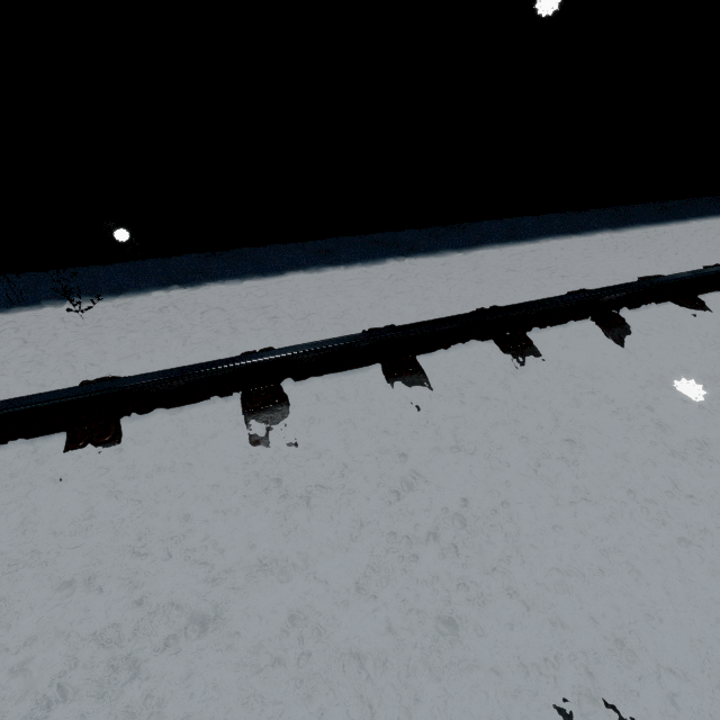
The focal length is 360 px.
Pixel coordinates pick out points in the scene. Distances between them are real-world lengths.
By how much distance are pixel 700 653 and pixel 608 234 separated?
12.8 ft

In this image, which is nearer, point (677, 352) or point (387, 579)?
point (387, 579)

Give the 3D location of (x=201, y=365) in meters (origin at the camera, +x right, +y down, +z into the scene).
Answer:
(-0.84, 0.03, 1.92)

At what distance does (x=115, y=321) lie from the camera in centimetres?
243

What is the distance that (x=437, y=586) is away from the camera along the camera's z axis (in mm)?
1446

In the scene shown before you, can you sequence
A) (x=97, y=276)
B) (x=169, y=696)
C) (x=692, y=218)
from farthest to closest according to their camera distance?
(x=692, y=218) → (x=97, y=276) → (x=169, y=696)

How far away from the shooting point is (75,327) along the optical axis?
92.7 inches

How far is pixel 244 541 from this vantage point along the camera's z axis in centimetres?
154

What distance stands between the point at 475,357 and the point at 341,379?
0.91 metres

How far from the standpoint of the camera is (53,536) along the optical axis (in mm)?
1507

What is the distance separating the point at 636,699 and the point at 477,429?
1.13 m

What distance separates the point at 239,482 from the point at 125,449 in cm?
60

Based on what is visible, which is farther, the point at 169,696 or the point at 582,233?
the point at 582,233

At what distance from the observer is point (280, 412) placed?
1966mm

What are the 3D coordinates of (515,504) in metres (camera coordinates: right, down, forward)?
(0.74, 0.69, 1.72)

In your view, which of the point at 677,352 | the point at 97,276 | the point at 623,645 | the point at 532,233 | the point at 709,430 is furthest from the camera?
the point at 532,233

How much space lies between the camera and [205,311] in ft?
8.41

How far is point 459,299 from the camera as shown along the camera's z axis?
2756 mm

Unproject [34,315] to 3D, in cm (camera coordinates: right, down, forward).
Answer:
(-225, -31, 249)

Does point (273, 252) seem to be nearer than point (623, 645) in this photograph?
No

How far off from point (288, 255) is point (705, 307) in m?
3.48

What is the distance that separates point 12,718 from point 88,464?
0.87 meters

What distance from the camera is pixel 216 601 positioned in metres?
1.38
